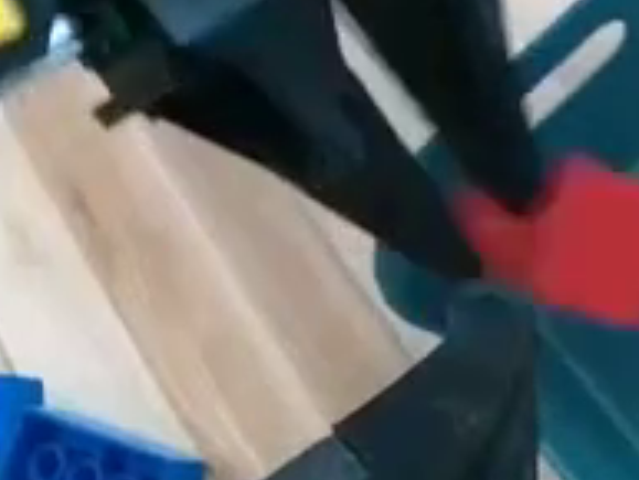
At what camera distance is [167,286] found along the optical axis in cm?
41.5

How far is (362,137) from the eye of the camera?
218 millimetres

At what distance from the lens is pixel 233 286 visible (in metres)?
0.40

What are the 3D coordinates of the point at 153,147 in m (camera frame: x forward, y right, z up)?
(0.435, -0.059, 0.035)

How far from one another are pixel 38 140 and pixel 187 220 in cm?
8.1

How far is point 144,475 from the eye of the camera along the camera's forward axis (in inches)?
14.77

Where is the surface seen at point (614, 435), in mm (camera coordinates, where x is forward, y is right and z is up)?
(312, 86, -58)

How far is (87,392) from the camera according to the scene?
0.42 metres

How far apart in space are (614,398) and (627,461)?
21 mm

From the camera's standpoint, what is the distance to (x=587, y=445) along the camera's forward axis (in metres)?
0.30

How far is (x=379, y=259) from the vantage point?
0.28 metres

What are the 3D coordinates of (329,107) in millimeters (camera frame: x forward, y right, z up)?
(212, 3, 25)

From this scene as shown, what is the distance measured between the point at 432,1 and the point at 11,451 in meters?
0.24

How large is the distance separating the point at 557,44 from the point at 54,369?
0.24m

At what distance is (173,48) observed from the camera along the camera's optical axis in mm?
199

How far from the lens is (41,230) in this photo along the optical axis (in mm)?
450

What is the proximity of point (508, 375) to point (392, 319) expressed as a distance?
0.28 meters
